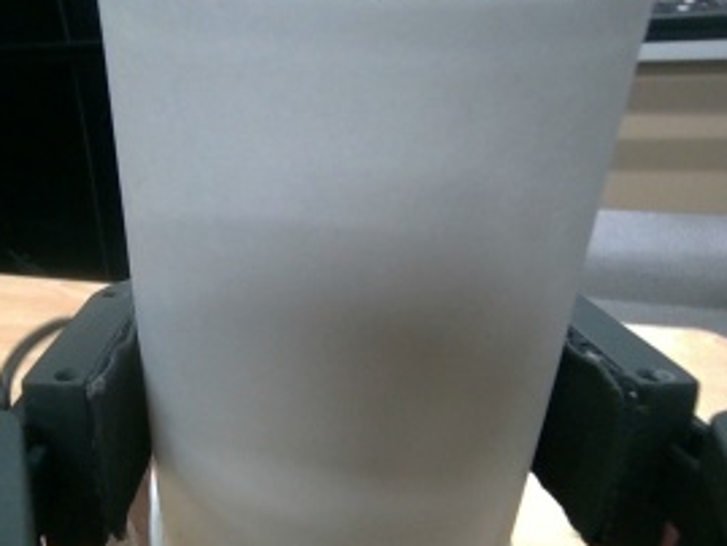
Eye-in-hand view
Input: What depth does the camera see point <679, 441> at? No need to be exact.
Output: Roughly 7 cm.
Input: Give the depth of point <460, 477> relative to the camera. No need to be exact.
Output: Looks like 7 cm.
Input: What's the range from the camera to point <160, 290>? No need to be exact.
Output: It's about 6 cm away.
